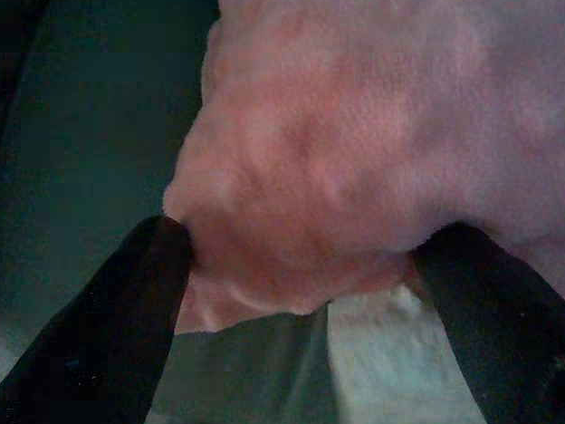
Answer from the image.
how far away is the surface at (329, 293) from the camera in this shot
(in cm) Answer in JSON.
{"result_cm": 10.1}
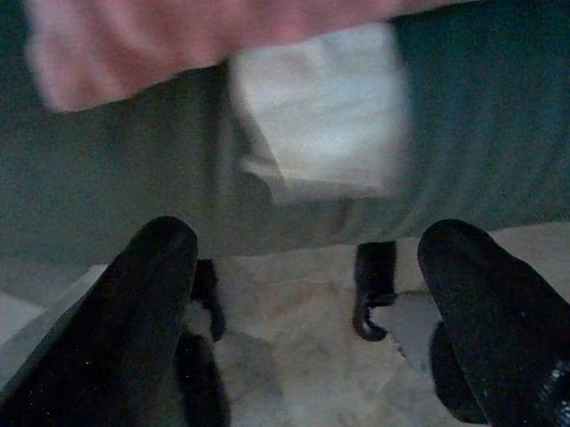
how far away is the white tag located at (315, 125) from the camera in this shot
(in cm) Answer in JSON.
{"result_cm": 13.8}
